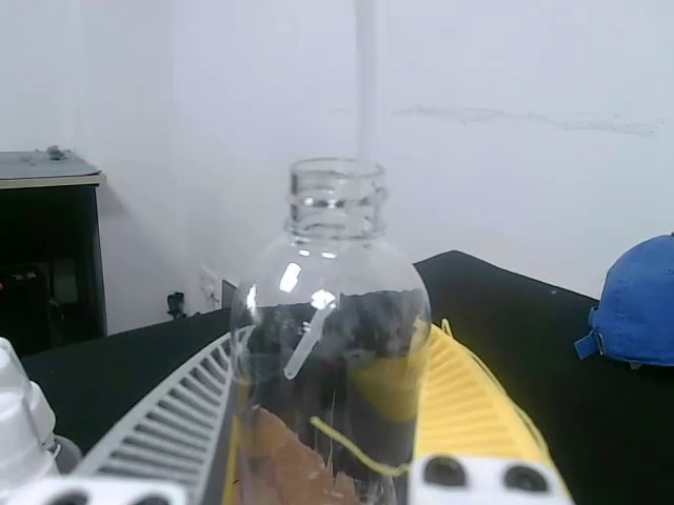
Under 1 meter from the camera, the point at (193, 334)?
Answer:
yes
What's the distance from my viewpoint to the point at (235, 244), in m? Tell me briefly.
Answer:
Approximately 1.52 meters.
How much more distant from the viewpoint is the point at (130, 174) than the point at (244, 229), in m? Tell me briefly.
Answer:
Just about 0.27 meters.
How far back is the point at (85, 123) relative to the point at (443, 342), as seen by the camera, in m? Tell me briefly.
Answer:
About 1.54 meters.
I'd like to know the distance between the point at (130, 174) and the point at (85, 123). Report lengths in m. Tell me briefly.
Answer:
Roughly 0.22 meters.
